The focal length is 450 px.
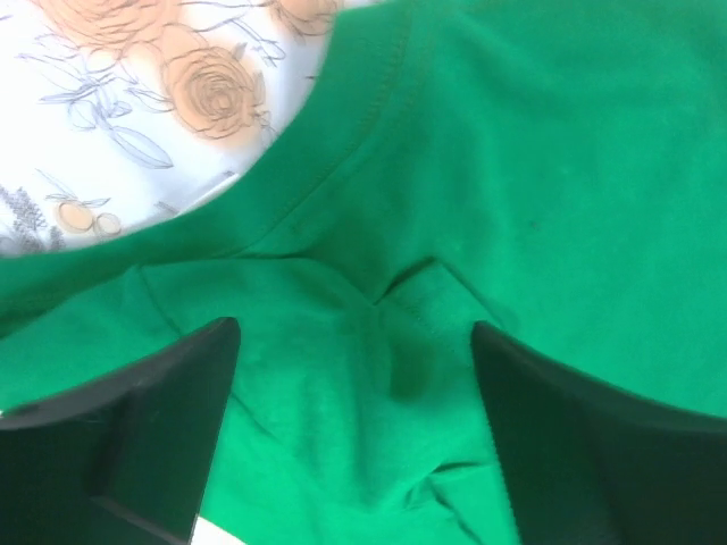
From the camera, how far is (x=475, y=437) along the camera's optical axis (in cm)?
22.3

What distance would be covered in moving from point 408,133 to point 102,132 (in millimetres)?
98

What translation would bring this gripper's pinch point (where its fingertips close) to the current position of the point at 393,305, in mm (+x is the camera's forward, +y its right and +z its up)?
(30, 17, 6)

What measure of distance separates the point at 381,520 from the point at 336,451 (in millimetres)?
78

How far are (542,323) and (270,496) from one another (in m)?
0.161

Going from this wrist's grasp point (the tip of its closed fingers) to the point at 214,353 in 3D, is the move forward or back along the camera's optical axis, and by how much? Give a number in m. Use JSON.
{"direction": "back", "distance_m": 0.021}

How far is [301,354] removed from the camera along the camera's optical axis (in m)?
0.172

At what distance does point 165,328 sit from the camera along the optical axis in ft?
0.505

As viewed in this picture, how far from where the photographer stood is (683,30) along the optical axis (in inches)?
5.27

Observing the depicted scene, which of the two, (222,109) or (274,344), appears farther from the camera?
(274,344)

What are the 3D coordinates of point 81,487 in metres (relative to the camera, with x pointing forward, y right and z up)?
(0.067, -0.042, -0.032)

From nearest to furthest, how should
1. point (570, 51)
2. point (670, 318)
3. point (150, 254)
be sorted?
point (570, 51) → point (150, 254) → point (670, 318)

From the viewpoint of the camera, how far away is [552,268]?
179 mm

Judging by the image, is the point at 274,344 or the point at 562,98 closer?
the point at 562,98

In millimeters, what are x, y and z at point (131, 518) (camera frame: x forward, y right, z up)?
(82, -42, -45)

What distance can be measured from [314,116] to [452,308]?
9.2 centimetres

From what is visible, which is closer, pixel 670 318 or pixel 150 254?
pixel 150 254

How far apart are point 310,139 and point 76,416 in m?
0.104

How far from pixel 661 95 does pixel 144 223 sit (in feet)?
0.592

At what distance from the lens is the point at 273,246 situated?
0.160 m

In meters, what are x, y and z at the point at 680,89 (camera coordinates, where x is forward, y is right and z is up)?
(0.144, 0.107, 0.061)

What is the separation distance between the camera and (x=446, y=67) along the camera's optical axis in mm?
135

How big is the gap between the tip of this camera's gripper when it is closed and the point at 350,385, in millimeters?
43

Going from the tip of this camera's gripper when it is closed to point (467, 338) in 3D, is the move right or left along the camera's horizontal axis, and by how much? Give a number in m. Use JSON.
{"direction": "right", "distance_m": 0.049}

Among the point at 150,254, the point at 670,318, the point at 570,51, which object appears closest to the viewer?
the point at 570,51

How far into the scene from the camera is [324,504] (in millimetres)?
223

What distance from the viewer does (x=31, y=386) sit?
0.512ft
